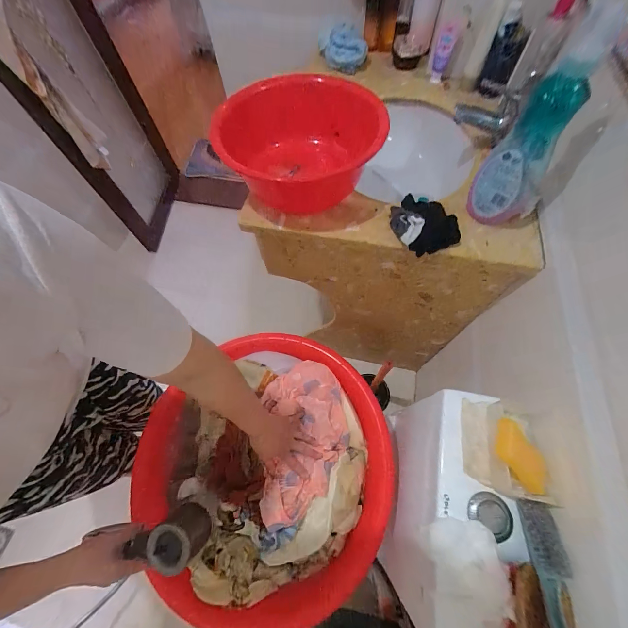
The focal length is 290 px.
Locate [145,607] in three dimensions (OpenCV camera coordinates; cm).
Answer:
(-58.0, 101.3, 98.2)

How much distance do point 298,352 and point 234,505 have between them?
333mm

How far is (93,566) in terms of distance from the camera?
407mm

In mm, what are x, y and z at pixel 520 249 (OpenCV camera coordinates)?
(380, -118, 525)

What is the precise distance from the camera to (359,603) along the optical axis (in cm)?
75.3

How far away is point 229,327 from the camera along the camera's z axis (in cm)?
94.5

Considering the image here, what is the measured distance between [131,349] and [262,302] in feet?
1.921

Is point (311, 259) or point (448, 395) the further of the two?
point (311, 259)

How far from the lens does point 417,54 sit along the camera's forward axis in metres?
0.854

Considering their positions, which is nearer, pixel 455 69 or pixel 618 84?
pixel 618 84

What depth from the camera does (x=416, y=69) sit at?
870mm

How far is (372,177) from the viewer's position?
2.818 feet

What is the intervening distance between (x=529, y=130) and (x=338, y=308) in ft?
1.805

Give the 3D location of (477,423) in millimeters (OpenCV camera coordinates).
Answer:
(260, 175, 453)

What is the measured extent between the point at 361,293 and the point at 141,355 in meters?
0.569

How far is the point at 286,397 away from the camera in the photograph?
2.026 ft

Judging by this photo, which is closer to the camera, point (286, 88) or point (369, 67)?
point (286, 88)

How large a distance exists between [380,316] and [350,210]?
0.381 metres

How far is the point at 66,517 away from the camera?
3.114ft

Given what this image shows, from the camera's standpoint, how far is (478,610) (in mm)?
354

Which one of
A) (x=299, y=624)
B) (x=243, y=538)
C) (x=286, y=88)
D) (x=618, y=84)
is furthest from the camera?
(x=286, y=88)

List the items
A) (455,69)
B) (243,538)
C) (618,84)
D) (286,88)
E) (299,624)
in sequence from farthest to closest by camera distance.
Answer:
(455,69) → (286,88) → (243,538) → (299,624) → (618,84)
